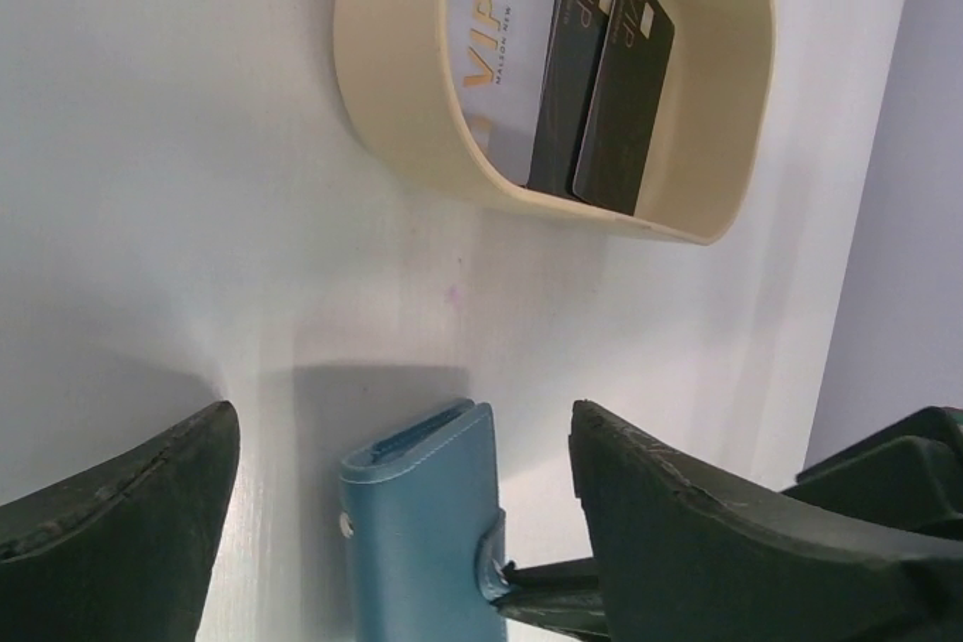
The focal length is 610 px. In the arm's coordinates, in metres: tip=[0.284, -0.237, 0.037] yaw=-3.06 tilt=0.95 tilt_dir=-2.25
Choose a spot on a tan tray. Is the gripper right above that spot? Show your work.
Tan tray: pixel (389, 31)
Going straight down, the gripper lands at: (322, 385)
Error right in the image ≈ -0.002 m
Error up in the image ≈ 0.086 m
Image right, in the arm's axes = (cos(yaw), sin(yaw)) = (cos(-3.06), sin(-3.06)) = (-0.997, -0.082)
Image up, in the arm's axes = (-sin(yaw), cos(yaw)) = (0.082, -0.997)
Move = error right × image right + error up × image up = -0.002 × (-0.997, -0.082) + 0.086 × (0.082, -0.997) = (0.009, -0.086) m
Goal = tip + move = (0.284, -0.237) + (0.009, -0.086) = (0.293, -0.323) m
Distance to move = √(0.009² + (-0.086)²) = 0.086 m
Lined up (within 0.02 m)? 0.086 ≥ 0.02, so no
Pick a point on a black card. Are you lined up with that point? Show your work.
Black card: pixel (639, 36)
Going straight down, the gripper lands at: (322, 385)
Error right in the image ≈ 0.145 m
Error up in the image ≈ 0.111 m
Image right, in the arm's axes = (cos(yaw), sin(yaw)) = (cos(-3.06), sin(-3.06)) = (-0.997, -0.082)
Image up, in the arm's axes = (-sin(yaw), cos(yaw)) = (0.082, -0.997)
Move = error right × image right + error up × image up = 0.145 × (-0.997, -0.082) + 0.111 × (0.082, -0.997) = (-0.135, -0.123) m
Goal = tip + move = (0.284, -0.237) + (-0.135, -0.123) = (0.149, -0.360) m
Distance to move = √((-0.135)² + (-0.123)²) = 0.183 m
Lined up (within 0.02 m)? 0.183 ≥ 0.02, so no
